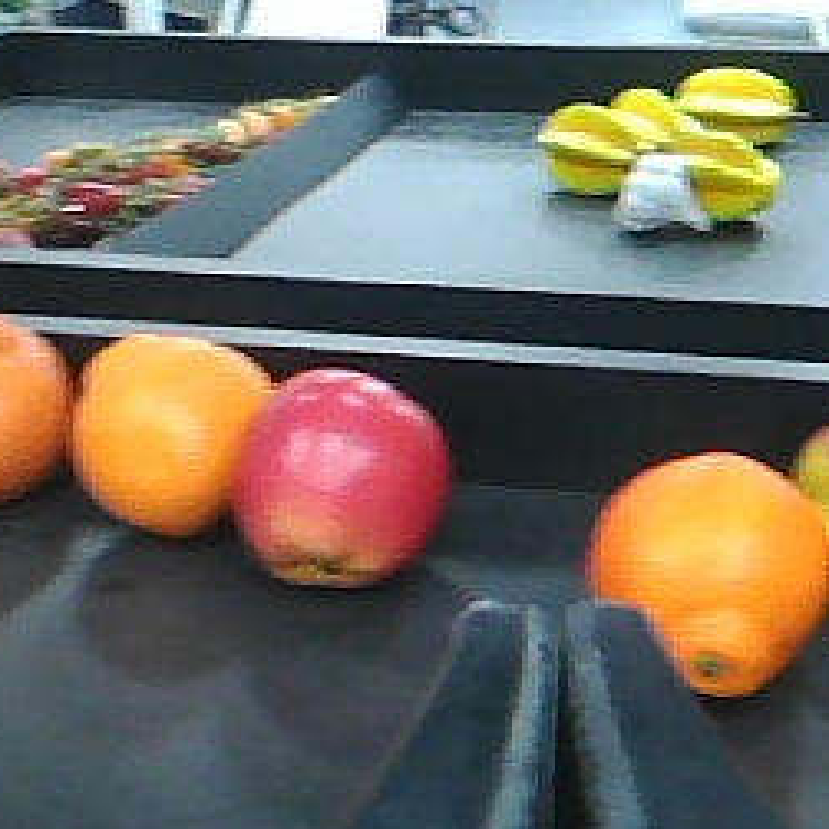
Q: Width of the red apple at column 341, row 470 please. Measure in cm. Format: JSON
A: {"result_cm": 9.2}
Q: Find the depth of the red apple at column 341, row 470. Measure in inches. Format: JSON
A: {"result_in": 27.4}
